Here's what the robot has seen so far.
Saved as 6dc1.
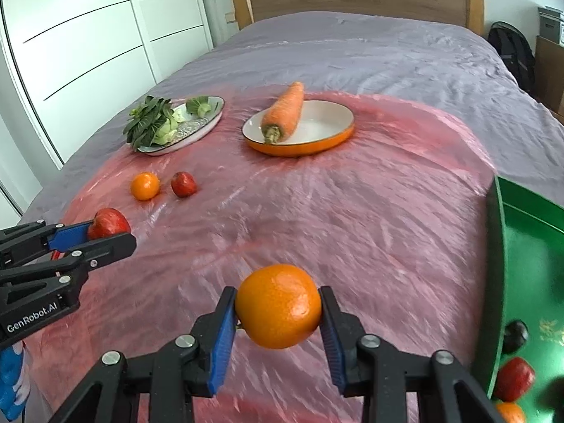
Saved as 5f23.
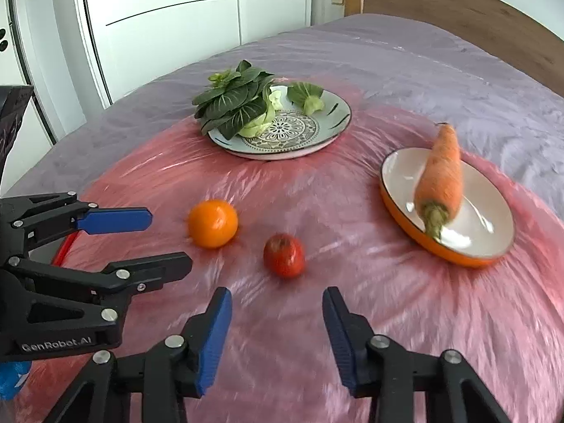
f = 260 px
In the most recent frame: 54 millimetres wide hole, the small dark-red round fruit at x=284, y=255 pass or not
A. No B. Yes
B.
